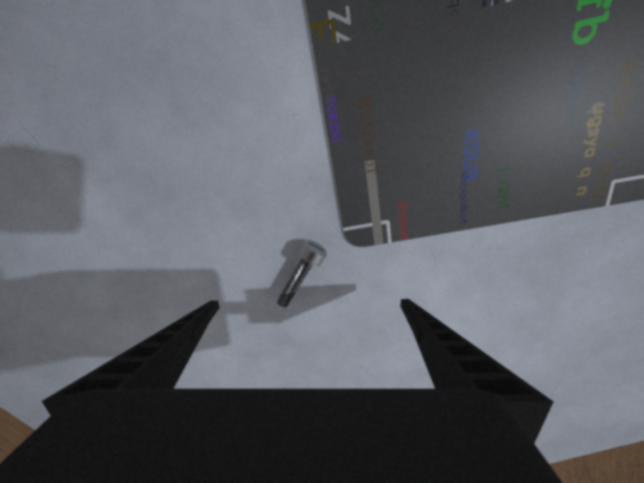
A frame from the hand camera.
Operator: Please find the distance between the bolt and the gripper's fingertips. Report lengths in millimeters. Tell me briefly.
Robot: approx 25 mm
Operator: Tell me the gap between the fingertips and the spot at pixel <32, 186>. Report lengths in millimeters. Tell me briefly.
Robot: Around 167 mm to the spot at pixel <32, 186>.
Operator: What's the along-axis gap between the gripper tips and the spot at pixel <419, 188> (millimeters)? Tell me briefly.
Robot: Approx. 22 mm.
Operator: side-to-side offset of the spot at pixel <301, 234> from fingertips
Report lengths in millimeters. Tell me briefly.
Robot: Should be 6 mm left.
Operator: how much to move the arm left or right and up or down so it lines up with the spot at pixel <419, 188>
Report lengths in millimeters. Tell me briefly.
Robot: About 59 mm right and 58 mm up.
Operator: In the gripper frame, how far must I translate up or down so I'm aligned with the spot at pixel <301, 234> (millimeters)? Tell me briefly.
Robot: Approximately 31 mm up.
